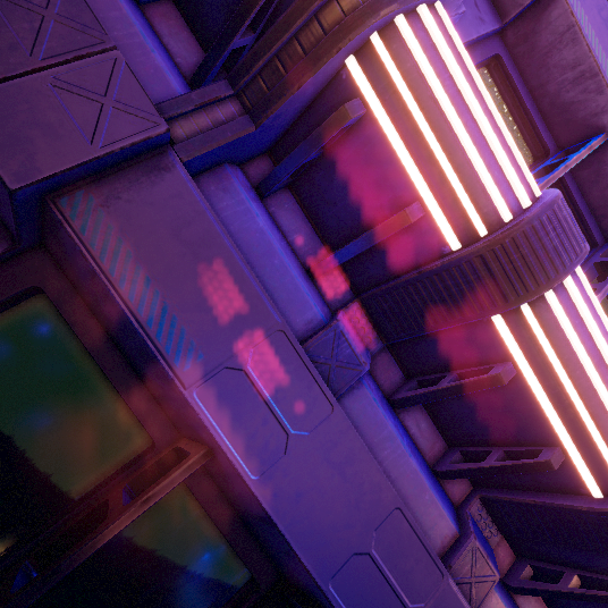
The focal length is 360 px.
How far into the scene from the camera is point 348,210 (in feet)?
8.05

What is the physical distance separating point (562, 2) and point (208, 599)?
5.79 m

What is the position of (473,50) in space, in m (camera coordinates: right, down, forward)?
(1.70, -2.54, 3.72)

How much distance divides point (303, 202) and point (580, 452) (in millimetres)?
2427

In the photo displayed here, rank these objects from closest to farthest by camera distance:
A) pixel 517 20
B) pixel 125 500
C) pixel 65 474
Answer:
pixel 125 500
pixel 65 474
pixel 517 20

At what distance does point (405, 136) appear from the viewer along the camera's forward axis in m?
2.03

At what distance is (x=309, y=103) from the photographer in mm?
2264

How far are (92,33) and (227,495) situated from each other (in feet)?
8.38

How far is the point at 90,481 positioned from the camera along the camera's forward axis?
7.15 feet

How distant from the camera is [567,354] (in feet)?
6.99

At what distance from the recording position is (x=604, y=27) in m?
3.67

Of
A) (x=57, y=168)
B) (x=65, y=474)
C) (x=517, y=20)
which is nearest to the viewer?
(x=57, y=168)

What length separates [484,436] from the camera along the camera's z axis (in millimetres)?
2645

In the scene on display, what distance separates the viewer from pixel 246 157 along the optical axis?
97.1 inches

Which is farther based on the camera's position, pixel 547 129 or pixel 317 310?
pixel 547 129

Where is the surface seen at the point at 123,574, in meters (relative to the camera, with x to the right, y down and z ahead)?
(-1.11, 1.66, 2.18)

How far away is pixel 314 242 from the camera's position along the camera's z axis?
2678 mm

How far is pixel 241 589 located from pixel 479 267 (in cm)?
258

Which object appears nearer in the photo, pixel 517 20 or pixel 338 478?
pixel 338 478

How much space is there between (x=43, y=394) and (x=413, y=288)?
7.73ft

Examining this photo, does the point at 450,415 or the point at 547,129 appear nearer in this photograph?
the point at 450,415

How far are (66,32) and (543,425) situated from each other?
11.1 ft

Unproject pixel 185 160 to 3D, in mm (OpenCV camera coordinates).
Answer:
(-639, -770, 1962)
